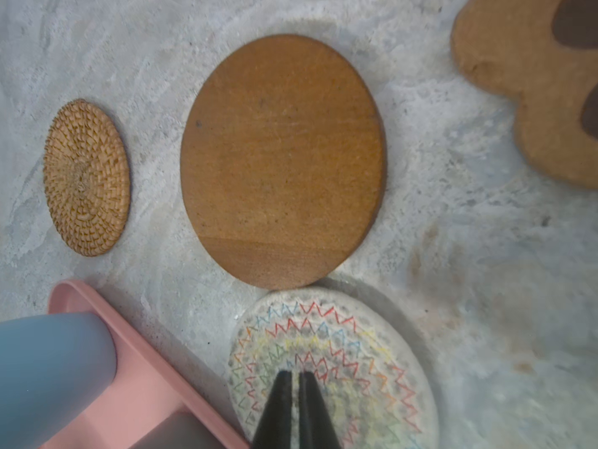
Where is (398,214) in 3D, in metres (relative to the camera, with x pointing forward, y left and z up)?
(0.119, -0.042, 0.004)

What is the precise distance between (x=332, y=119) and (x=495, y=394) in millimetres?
117

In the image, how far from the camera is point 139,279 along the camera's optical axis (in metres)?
0.197

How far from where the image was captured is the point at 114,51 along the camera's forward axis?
0.190m

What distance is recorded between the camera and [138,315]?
0.201m

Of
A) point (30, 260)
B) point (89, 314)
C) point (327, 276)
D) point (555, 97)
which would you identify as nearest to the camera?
point (555, 97)

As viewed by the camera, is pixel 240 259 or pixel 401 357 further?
pixel 240 259

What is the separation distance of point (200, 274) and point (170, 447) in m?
0.089

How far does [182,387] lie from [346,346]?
0.110 m

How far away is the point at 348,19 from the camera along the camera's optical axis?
0.401ft

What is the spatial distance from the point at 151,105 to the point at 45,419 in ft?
0.627

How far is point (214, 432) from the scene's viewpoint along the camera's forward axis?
15.6 cm

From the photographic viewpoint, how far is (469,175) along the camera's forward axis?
0.107 meters

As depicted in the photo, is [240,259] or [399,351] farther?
[240,259]

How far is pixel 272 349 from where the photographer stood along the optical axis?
145mm

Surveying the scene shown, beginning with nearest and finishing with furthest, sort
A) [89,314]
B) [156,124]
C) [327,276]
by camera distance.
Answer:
[327,276] → [156,124] → [89,314]

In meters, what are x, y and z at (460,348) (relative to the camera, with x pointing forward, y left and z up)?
(0.111, -0.063, -0.045)

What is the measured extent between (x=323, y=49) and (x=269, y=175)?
5.4 centimetres

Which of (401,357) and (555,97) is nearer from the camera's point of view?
(555,97)

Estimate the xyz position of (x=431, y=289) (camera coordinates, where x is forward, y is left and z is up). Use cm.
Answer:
(11.6, -5.4, -2.5)

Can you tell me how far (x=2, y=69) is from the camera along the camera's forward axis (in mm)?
260

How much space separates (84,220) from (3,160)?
0.514 ft

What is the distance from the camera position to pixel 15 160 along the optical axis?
0.264m
